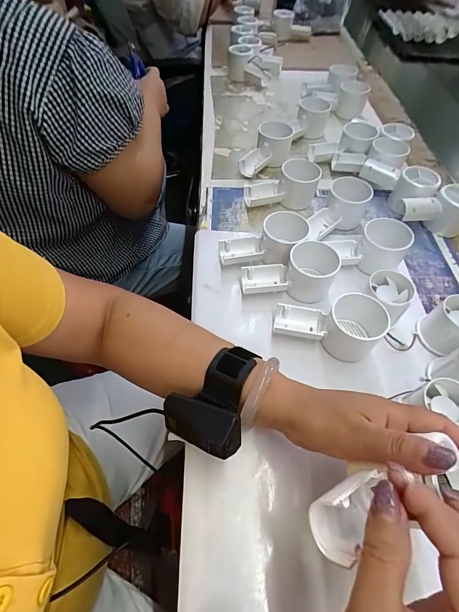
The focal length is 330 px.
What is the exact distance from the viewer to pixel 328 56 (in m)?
0.924

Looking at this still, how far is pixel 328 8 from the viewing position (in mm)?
998

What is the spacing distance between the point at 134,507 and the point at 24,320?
39.3cm

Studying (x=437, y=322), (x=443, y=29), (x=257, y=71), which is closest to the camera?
(x=437, y=322)

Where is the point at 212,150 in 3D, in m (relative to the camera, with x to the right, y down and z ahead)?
(-0.032, -0.289, 0.605)

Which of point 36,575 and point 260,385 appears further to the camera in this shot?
point 260,385

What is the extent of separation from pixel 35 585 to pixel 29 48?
48.2 centimetres

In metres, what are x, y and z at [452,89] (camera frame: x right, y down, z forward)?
(0.899, -0.871, 1.310)

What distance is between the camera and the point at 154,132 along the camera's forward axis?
552 mm

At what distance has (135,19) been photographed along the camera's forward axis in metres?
0.929

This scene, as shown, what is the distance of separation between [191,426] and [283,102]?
28.83 inches

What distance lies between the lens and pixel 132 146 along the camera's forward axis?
1.629 ft

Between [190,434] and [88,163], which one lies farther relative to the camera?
[88,163]

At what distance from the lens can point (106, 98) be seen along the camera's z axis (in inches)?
15.54

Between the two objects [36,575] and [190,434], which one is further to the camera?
[190,434]

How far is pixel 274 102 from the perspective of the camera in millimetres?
718

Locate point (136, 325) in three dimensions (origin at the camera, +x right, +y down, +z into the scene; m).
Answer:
(-0.090, 0.019, 0.316)

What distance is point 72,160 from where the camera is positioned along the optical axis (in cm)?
41.7

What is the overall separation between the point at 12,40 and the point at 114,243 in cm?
32.6

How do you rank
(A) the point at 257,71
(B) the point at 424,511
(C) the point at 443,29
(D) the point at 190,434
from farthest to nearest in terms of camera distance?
(C) the point at 443,29
(A) the point at 257,71
(D) the point at 190,434
(B) the point at 424,511

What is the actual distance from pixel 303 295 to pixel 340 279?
5.8 cm

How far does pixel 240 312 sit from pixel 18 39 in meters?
0.380

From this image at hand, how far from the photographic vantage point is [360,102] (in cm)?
66.4
